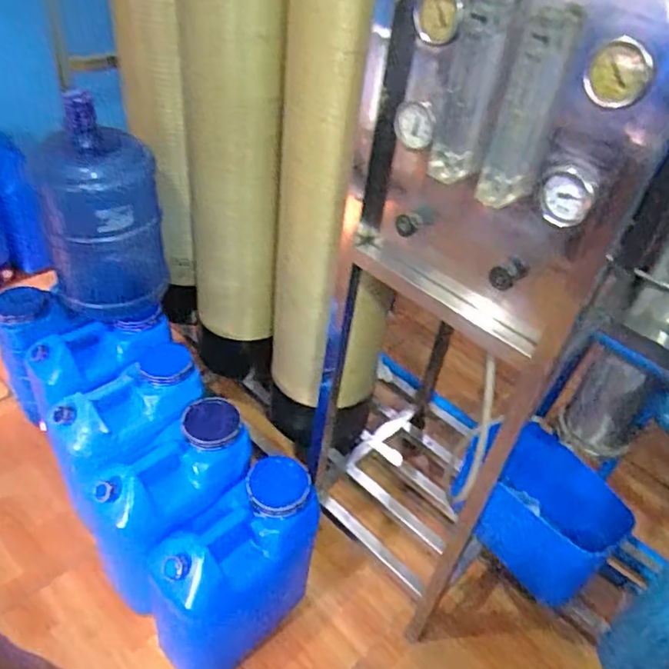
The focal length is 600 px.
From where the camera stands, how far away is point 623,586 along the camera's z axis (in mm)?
1225

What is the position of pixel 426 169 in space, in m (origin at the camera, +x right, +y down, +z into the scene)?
(0.123, -0.221, 0.803)

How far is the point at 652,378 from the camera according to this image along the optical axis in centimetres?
92.1

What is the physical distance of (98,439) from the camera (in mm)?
1179

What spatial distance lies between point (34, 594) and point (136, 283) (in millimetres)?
705

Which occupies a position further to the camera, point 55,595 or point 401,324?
point 401,324

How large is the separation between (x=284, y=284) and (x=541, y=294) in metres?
0.63

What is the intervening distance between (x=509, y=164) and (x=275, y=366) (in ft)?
2.67

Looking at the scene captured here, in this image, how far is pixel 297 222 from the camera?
1160 mm

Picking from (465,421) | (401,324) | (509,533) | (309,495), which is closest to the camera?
(309,495)

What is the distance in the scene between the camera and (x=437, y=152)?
30.29 inches

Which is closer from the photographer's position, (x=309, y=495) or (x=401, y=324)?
(x=309, y=495)

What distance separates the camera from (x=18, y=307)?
142.3cm

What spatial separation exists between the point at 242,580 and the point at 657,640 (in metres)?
0.68

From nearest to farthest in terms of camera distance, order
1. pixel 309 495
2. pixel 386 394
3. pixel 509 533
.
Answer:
1. pixel 309 495
2. pixel 509 533
3. pixel 386 394

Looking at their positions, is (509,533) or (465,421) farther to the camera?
(465,421)

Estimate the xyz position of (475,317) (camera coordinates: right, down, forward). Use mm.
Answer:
(202, -25, 861)

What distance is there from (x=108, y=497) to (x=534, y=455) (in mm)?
827

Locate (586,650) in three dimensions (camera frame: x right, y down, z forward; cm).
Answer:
(55.6, 69.7, 132.5)

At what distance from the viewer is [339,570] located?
4.544 feet

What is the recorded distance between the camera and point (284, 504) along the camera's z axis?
106.8cm

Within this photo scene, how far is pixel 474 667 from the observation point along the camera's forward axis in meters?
1.27

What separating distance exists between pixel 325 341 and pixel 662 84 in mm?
824
